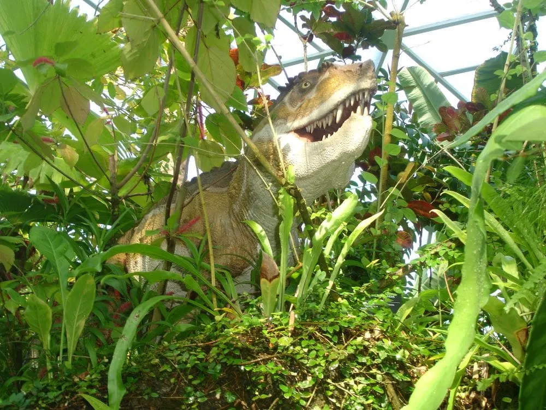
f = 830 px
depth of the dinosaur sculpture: 3.5 m
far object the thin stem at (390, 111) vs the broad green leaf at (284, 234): the thin stem
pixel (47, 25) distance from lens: 3.6 m
